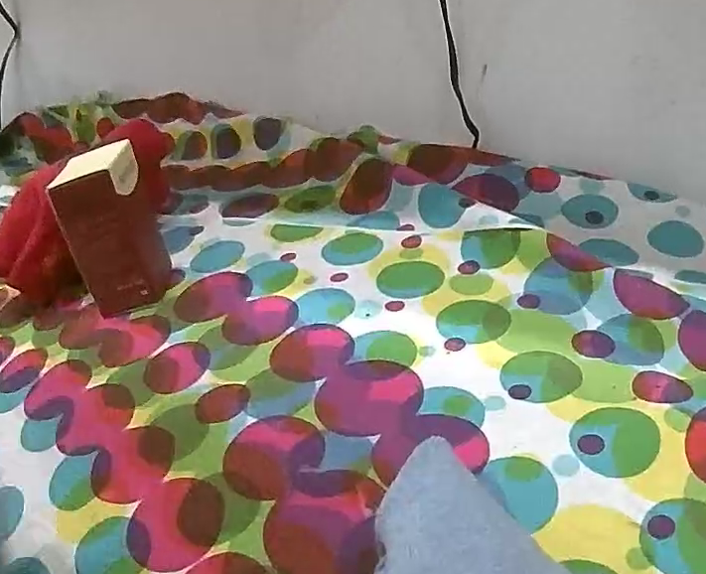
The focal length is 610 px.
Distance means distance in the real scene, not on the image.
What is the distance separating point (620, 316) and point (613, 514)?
7.9 centimetres

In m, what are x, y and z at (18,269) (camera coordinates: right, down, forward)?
(-0.147, -0.017, 0.241)

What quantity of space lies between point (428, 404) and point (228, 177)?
0.208 metres

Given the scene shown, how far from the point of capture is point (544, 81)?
0.853 ft

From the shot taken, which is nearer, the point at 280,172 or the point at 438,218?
the point at 438,218

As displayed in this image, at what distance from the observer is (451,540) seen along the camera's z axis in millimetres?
78

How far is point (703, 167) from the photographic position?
9.41 inches

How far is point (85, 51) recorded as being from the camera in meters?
0.388

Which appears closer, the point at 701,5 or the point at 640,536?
the point at 640,536

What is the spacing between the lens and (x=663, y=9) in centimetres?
21.5

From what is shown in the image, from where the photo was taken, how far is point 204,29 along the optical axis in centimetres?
33.6

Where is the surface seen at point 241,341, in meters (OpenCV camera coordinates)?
(-0.039, 0.017, 0.211)

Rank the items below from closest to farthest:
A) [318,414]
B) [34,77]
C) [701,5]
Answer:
1. [318,414]
2. [701,5]
3. [34,77]

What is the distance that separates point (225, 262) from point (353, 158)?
0.083 m

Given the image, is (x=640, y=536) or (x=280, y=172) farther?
(x=280, y=172)

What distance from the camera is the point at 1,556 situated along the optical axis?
0.152m

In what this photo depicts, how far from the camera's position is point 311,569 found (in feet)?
0.441

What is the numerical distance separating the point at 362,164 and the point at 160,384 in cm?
14.0

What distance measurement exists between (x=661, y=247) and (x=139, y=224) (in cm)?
20.6

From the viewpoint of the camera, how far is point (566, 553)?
0.126 meters

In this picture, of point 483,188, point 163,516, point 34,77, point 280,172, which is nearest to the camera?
point 163,516

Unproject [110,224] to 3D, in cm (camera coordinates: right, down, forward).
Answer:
(-9.2, -2.7, 21.9)

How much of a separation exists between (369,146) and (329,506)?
0.210 meters
